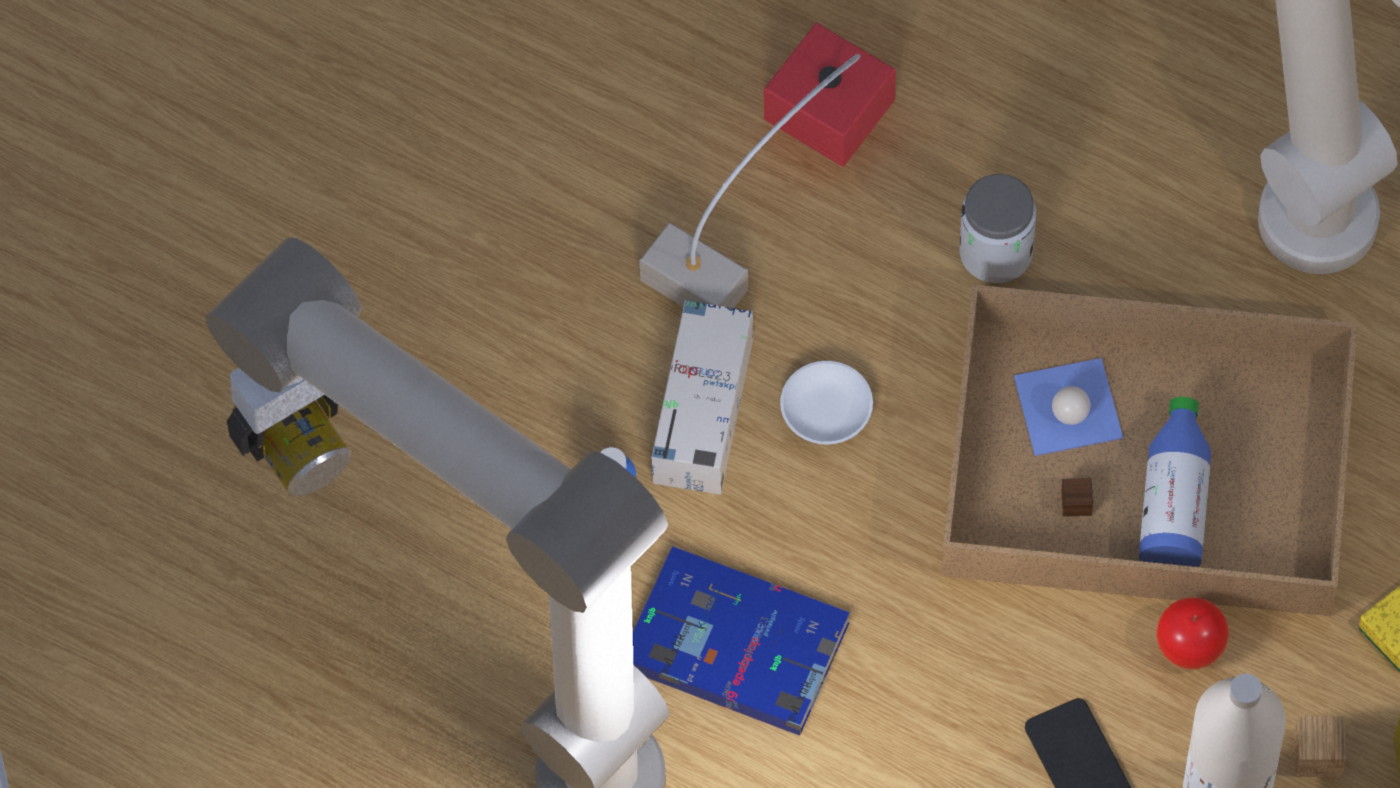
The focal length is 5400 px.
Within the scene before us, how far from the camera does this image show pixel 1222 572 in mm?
5468

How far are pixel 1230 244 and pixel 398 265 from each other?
88.1 cm

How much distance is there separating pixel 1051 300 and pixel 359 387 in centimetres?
93.1

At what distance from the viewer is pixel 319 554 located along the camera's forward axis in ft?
18.299

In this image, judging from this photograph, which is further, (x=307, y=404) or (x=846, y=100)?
(x=846, y=100)

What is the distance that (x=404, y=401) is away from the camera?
495.6cm

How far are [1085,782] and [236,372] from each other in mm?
965

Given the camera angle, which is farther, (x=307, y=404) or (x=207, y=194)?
(x=207, y=194)

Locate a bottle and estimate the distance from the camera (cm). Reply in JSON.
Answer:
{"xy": [1236, 736], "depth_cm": 519.2}

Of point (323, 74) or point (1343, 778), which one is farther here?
point (323, 74)

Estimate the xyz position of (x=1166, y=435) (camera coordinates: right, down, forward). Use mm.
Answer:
(479, 43, 5550)

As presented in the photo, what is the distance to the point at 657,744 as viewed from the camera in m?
5.444

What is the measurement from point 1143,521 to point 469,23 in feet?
3.076

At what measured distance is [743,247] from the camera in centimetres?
572.2

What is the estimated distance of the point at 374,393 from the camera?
497.2 centimetres

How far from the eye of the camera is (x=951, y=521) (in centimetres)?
549.8

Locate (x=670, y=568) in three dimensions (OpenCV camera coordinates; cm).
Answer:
(-3.0, 17.9, 553.3)

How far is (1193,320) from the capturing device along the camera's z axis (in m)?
5.614

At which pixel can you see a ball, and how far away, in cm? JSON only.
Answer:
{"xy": [1071, 405], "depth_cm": 558.7}
